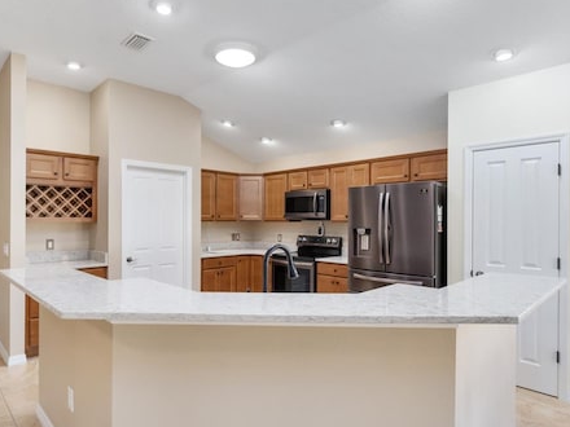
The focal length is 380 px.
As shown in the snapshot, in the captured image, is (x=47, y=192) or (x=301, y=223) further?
(x=301, y=223)

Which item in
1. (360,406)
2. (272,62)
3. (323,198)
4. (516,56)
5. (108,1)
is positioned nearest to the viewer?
(360,406)

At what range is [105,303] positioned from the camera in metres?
1.35

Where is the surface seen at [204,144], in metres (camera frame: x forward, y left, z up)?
(6.00, 1.29, 1.09)

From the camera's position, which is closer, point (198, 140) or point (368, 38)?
point (368, 38)

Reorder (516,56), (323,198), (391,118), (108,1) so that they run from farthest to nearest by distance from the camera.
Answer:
(323,198) → (391,118) → (516,56) → (108,1)

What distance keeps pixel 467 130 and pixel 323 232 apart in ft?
8.53

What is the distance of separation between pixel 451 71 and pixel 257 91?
198cm

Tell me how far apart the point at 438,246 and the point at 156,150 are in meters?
3.24

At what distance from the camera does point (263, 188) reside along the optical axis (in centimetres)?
623

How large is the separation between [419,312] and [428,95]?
313 centimetres

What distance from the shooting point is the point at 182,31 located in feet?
9.99

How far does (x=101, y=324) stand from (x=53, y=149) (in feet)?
11.3

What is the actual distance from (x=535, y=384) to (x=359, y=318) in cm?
286

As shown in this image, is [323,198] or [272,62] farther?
[323,198]

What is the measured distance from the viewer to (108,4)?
2622 millimetres

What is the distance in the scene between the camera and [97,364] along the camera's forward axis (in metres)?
1.59

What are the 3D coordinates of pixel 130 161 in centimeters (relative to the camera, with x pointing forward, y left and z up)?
(419, 174, 58)

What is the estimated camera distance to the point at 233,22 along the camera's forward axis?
292cm

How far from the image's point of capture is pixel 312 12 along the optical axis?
9.16ft

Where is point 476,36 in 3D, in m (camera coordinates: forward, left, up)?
(2.92, -1.38, 1.28)

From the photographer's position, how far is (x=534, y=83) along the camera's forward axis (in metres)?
3.25

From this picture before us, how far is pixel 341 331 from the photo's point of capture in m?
1.51
